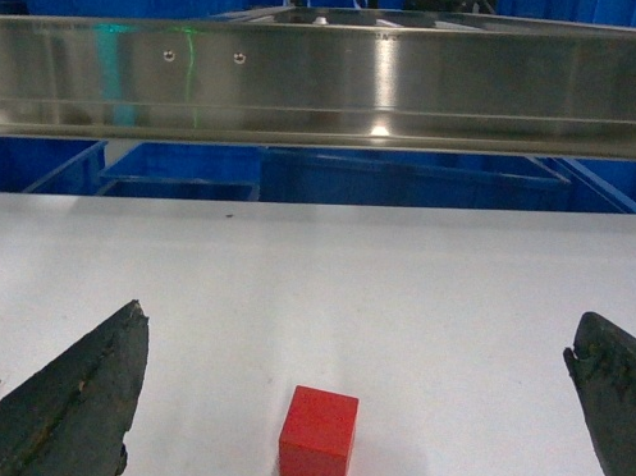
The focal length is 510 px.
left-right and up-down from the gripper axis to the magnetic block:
Left 0.8 cm, down 15.2 cm
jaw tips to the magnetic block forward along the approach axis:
8.1 cm
